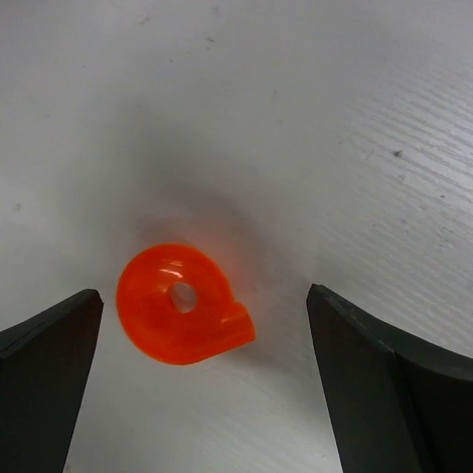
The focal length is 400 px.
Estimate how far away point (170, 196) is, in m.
0.17
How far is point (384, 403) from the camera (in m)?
0.08
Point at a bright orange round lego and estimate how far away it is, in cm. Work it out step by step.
Pixel: (173, 336)
Endpoints: (158, 246), (200, 360)
Apparent span = sqrt((200 - 158)^2 + (360 - 246)^2) = 121 px
Actual span ≈ 4.6 cm
Distance = focal length * actual span / apparent span = 400 * 4.6 / 121 = 15.2 cm
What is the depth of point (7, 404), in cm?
8.4
